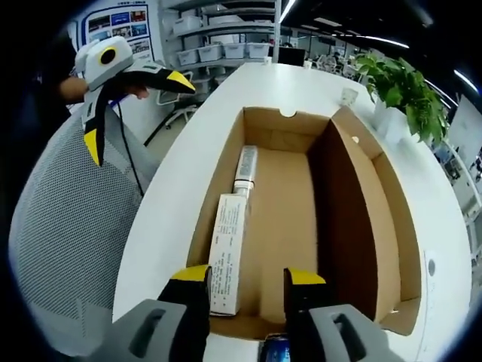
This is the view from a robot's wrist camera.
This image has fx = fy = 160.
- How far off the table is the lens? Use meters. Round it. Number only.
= 0.20
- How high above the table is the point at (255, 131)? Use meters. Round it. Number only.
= 0.05
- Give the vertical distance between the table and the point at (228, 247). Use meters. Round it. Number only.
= 0.07
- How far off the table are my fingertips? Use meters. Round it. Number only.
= 0.06
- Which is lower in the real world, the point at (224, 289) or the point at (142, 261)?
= point at (142, 261)
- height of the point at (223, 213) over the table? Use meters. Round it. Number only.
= 0.07
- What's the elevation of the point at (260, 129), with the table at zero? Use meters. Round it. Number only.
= 0.05
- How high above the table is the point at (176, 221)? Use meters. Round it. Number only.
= 0.00
